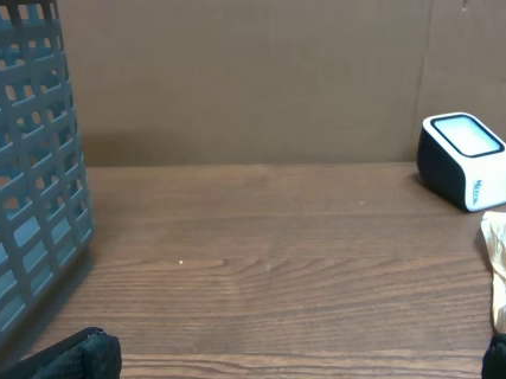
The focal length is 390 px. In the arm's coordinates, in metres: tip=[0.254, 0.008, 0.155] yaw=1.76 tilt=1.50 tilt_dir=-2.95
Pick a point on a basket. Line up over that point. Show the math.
Basket: pixel (5, 219)
Going straight down, the gripper lands: below the picture
Gap right in the picture ≈ -0.195 m
Gap up in the picture ≈ 0.153 m
Picture right, in the arm's axes = (cos(yaw), sin(yaw)) = (cos(1.76), sin(1.76)) = (-0.188, 0.982)
Picture up, in the arm's axes = (-sin(yaw), cos(yaw)) = (-0.982, -0.188)
Move = gap right × picture right + gap up × picture up = -0.195 × (-0.188, 0.982) + 0.153 × (-0.982, -0.188) = (-0.114, -0.220) m
Goal = tip + move = (0.254, 0.008) + (-0.114, -0.220) = (0.140, -0.212) m
Distance to move = √((-0.114)² + (-0.220)²) = 0.248 m
Lined up already (within 0.02 m)? 0.248 ≥ 0.02, so no
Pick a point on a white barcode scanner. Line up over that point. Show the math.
White barcode scanner: pixel (468, 164)
Going straight down, the gripper lands: below the picture
Gap right in the picture ≈ 0.204 m
Gap up in the picture ≈ 0.361 m
Picture right, in the arm's axes = (cos(yaw), sin(yaw)) = (cos(1.76), sin(1.76)) = (-0.188, 0.982)
Picture up, in the arm's axes = (-sin(yaw), cos(yaw)) = (-0.982, -0.188)
Move = gap right × picture right + gap up × picture up = 0.204 × (-0.188, 0.982) + 0.361 × (-0.982, -0.188) = (-0.393, 0.132) m
Goal = tip + move = (0.254, 0.008) + (-0.393, 0.132) = (-0.139, 0.140) m
Distance to move = √((-0.393)² + 0.132²) = 0.415 m
Lined up already (within 0.02 m)? 0.415 ≥ 0.02, so no
